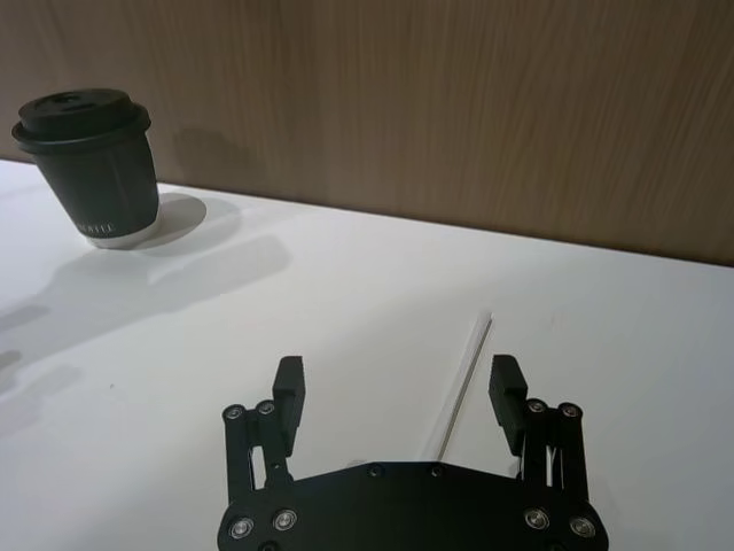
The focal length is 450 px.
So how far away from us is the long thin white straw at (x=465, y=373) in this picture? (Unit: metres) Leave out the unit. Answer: 0.271
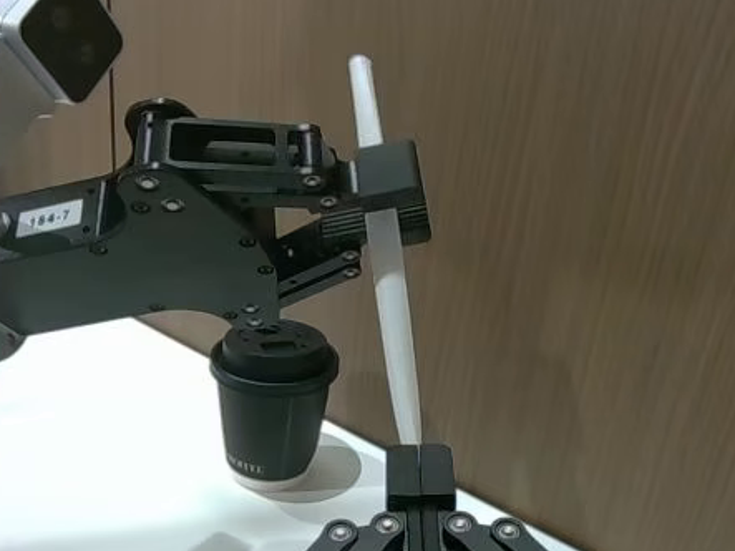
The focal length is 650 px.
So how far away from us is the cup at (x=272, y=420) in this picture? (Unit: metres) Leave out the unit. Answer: 0.427
